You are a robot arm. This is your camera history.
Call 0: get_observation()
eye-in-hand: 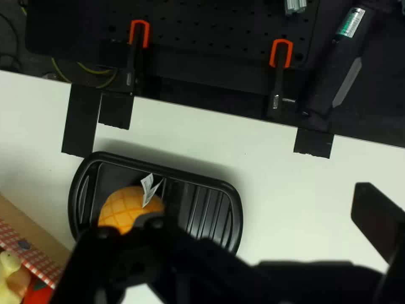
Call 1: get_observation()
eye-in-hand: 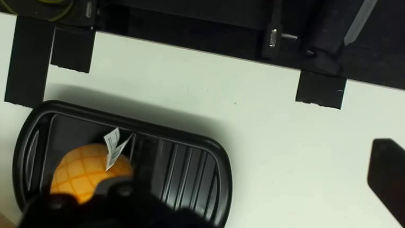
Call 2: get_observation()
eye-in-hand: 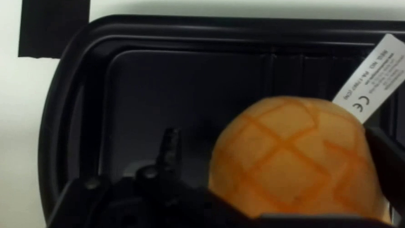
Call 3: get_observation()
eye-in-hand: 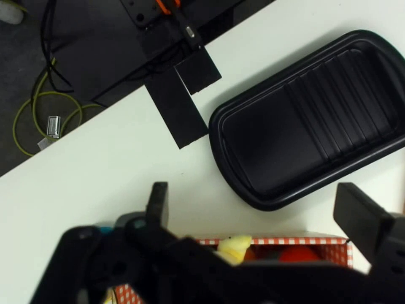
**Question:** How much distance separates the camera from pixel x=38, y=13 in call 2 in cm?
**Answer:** 23.0 centimeters

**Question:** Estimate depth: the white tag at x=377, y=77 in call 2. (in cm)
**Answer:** 18.3 centimeters

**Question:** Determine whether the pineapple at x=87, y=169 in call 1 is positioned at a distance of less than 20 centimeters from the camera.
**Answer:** no

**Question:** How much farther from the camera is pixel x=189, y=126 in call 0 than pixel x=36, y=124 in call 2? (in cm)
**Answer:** 22.3 centimeters

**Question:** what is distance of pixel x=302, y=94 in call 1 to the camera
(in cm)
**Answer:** 44.2 centimeters

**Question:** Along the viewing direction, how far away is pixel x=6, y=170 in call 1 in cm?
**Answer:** 49.3 centimeters

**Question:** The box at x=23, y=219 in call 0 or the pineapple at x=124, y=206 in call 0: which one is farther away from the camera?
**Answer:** the box

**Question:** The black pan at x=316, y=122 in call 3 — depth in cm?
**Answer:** 41.7 centimeters

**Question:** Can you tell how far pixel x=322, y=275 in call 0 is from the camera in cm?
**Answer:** 9.1 centimeters

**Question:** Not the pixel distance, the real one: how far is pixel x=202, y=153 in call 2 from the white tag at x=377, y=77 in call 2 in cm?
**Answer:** 11.0 centimeters

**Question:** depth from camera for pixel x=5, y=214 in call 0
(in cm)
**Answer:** 46.7 centimeters

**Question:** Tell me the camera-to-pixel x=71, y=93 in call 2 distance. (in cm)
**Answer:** 19.7 centimeters

